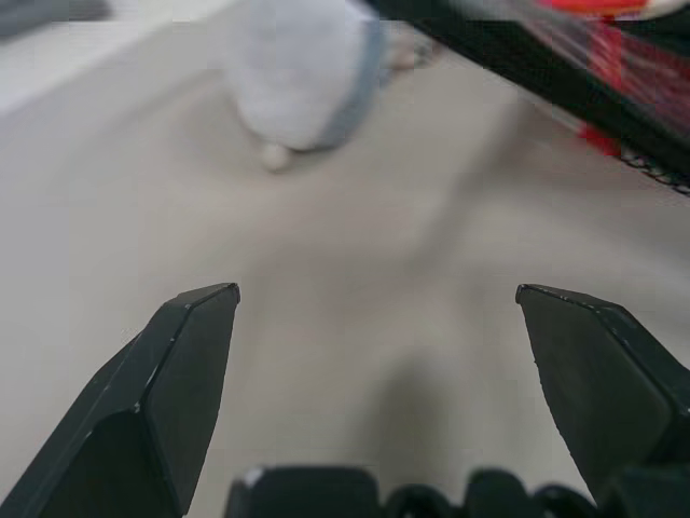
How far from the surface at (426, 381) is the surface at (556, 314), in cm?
Around 4.8 cm
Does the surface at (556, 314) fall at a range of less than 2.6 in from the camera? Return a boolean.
False
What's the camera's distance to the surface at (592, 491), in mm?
Around 73 mm
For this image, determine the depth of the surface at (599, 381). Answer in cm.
Around 7.2 cm
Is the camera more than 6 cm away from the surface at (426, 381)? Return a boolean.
True
